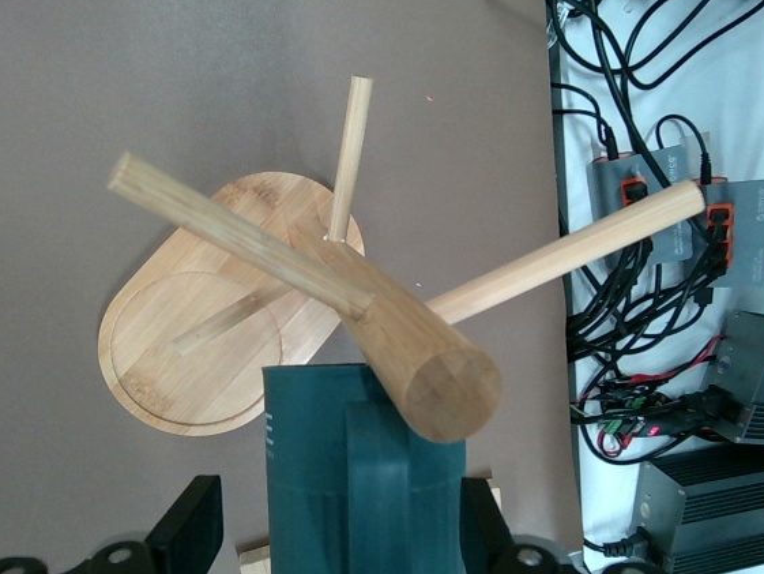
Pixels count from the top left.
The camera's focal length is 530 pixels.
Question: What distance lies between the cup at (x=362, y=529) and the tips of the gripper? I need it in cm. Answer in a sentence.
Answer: The cup at (x=362, y=529) lies roughly 1.9cm from the fingertips.

